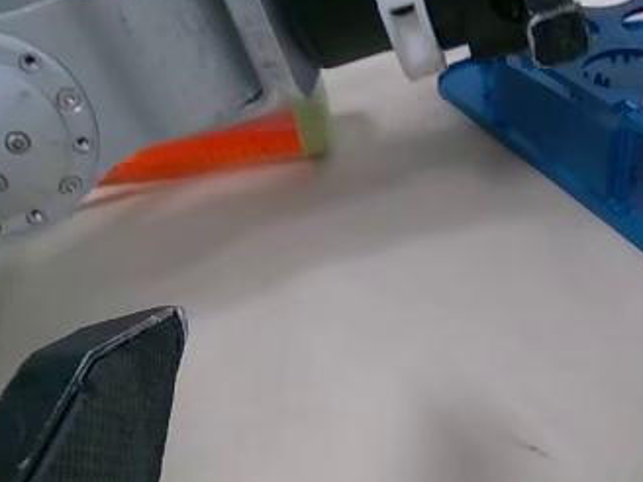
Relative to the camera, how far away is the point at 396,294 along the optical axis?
0.784 feet

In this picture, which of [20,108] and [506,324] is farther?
[506,324]

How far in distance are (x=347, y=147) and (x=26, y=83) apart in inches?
5.91

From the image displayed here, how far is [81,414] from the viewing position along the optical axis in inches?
2.74

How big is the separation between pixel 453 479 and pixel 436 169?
137mm

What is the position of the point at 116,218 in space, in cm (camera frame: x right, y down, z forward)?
(-7.5, -0.8, 29.3)

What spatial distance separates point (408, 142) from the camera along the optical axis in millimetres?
308

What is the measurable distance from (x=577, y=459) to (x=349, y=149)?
6.46 inches

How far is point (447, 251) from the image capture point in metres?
0.25

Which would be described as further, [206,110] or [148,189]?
[148,189]

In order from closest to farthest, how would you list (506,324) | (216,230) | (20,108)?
(20,108), (506,324), (216,230)

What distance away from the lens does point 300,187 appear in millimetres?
294

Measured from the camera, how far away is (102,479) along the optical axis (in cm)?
7.4

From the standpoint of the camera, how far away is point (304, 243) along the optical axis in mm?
265

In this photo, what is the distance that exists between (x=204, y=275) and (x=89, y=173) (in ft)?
0.23

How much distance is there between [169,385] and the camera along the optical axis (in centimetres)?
9.5

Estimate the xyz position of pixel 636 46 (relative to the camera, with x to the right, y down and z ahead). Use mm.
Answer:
(105, -65, 255)

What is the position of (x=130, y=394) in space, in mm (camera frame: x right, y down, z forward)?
(-20, 16, 82)

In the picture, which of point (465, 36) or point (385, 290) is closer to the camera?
point (465, 36)

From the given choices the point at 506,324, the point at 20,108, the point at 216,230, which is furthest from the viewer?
the point at 216,230

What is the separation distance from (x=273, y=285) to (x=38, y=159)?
87mm

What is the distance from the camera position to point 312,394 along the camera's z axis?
21.1 centimetres

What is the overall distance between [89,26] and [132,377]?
123mm
